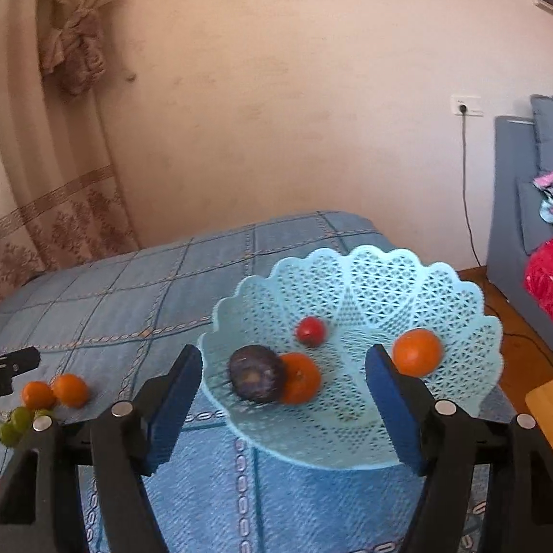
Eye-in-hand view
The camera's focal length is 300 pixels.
<question>If a robot that mixes up left and right were told to grab the one on the left in this view, which of the orange at (417, 353) or the dark purple fruit at (256, 368) would it grab?</question>
<answer>the orange</answer>
<question>To shift a zoomed-in viewing window from the dark purple fruit at (256, 368) over to the orange at (417, 353), would the window move left or right?</question>
<answer>right</answer>
